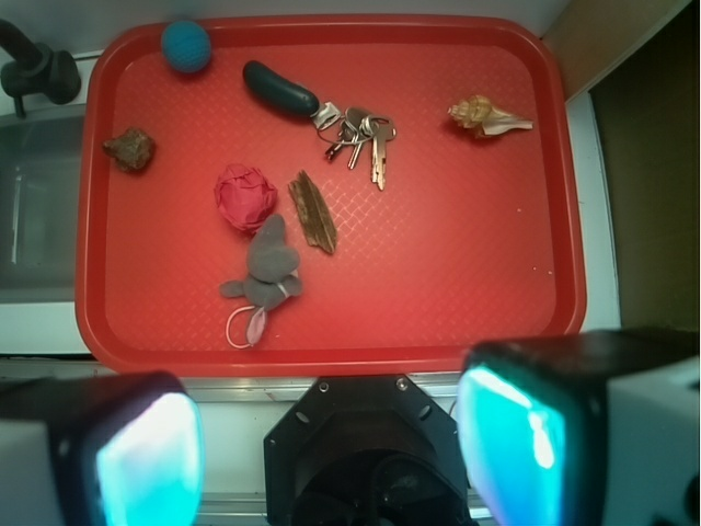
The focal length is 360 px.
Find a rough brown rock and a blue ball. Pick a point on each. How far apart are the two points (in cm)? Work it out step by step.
Rough brown rock: at (128, 147), depth ≈ 28.8 cm
Blue ball: at (187, 46), depth ≈ 28.4 cm
Gap in the image plane ≈ 9.6 cm
Depth gap = 28.8 - 28.4 = 0.4 cm
Total distance = sqrt(gap in the image plane^2 + depth gap^2) = sqrt(9.6^2 + 0.4^2) = 9.6 cm
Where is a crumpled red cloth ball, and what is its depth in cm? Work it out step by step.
Location: (243, 198)
Edges: (221, 174), (265, 218)
Apparent size = sqrt((265 - 221)^2 + (218 - 174)^2) = 62 px
Actual size ≈ 4.8 cm
Depth = focal length * actual size / apparent size = 360 * 4.8 / 62 = 27.9 cm
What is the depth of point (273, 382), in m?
0.294
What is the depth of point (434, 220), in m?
0.301
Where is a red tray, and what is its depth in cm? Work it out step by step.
Location: (459, 307)
Edges: (80, 200), (574, 189)
Apparent size = sqrt((574 - 80)^2 + (200 - 189)^2) = 494 px
Actual size ≈ 41.1 cm
Depth = focal length * actual size / apparent size = 360 * 41.1 / 494 = 30.0 cm
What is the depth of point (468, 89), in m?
0.312
